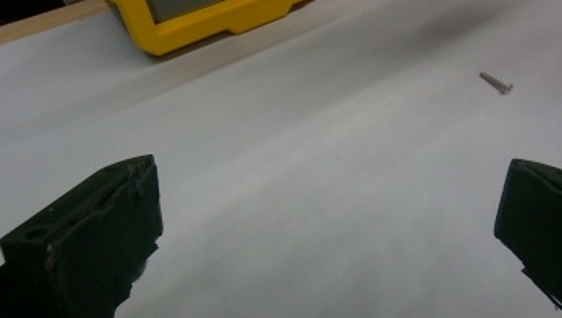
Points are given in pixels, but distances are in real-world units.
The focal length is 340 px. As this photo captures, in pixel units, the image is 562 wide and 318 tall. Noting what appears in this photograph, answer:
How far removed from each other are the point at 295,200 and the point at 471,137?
0.112 metres

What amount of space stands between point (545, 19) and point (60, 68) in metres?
0.397

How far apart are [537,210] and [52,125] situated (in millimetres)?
266

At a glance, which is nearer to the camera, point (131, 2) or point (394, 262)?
point (394, 262)

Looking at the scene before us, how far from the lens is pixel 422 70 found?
0.240 metres

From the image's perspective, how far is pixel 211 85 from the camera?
0.248m

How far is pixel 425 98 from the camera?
0.725 ft

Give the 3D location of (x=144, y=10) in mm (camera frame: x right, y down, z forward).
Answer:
(-93, -102, 237)

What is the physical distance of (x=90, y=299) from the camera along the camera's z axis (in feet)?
0.218

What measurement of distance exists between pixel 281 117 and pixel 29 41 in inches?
9.86

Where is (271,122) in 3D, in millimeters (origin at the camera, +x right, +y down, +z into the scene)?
(-6, -24, 218)

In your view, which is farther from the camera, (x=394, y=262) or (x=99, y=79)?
(x=99, y=79)

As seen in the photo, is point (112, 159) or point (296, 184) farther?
point (112, 159)

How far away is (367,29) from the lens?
28.0 centimetres

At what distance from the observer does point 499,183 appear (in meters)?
0.174

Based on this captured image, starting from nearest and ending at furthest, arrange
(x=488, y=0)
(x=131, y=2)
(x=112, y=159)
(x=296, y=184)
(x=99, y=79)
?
(x=296, y=184), (x=112, y=159), (x=131, y=2), (x=99, y=79), (x=488, y=0)

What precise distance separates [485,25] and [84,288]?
1.052 feet

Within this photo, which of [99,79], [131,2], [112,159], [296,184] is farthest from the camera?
[99,79]

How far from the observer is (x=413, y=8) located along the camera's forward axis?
0.297 metres

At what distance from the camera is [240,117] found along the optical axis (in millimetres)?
223

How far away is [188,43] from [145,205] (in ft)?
0.704

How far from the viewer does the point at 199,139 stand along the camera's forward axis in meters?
0.214

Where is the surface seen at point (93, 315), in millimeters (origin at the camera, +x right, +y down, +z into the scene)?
(-36, 30, 67)
